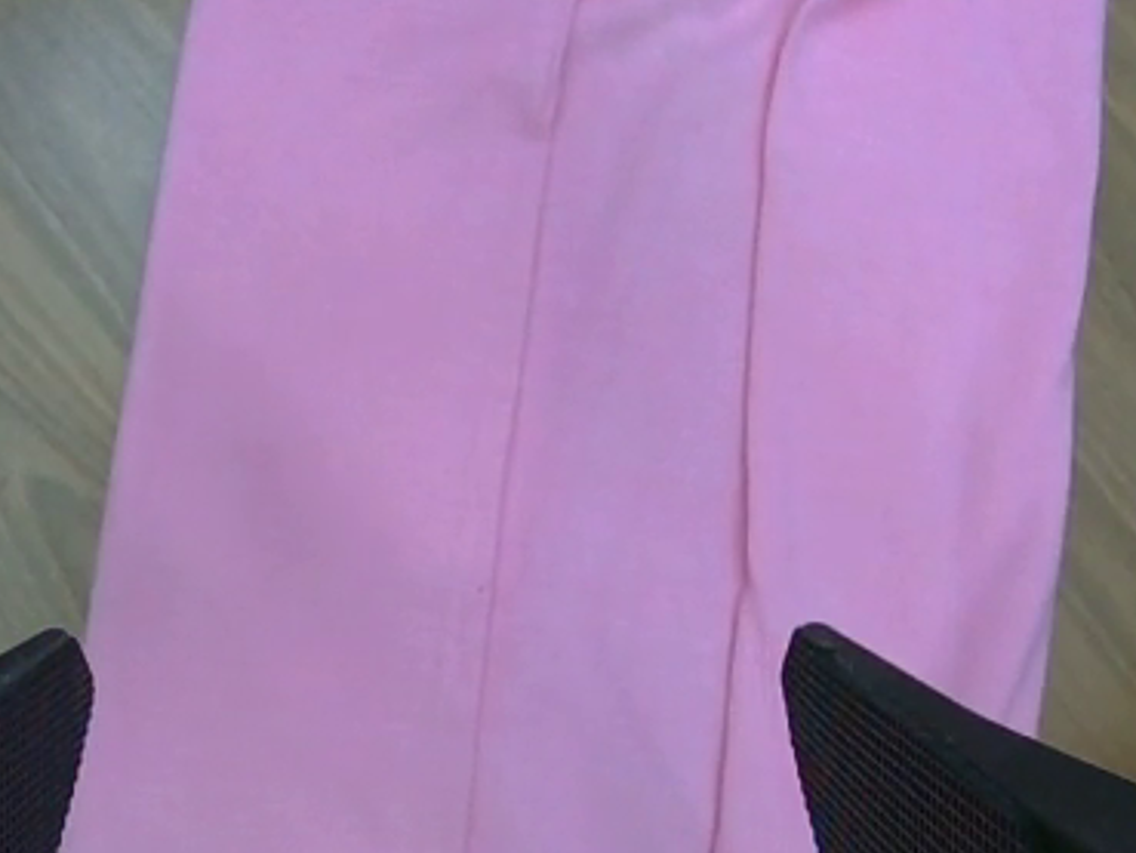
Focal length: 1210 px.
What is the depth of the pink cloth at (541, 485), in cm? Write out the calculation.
True size ≈ 24.8 cm
Opposite edges: (122, 433), (1057, 549)
Size in the image = √((1057 - 122)² + (549 - 433)²) = 942 px
Distance from the camera = focal length · true size / size in the image = 1210 · 24.8 / 942 = 31.9 cm
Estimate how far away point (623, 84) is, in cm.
31.8
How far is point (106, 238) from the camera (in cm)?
30.3
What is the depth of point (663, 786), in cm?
31.0
